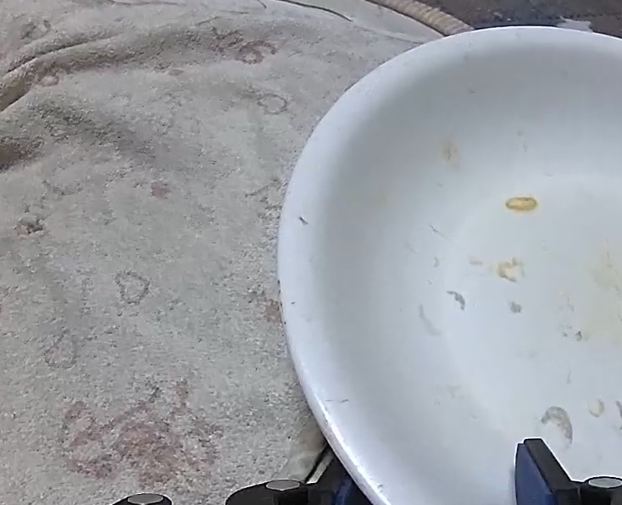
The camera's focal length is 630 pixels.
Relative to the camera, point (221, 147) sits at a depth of 0.243 m.
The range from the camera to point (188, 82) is 0.266 m.
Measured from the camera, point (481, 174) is 0.211 m away.
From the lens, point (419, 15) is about 0.301 m away.
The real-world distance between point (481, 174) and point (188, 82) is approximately 0.134 m.
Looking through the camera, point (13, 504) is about 0.159 m away.
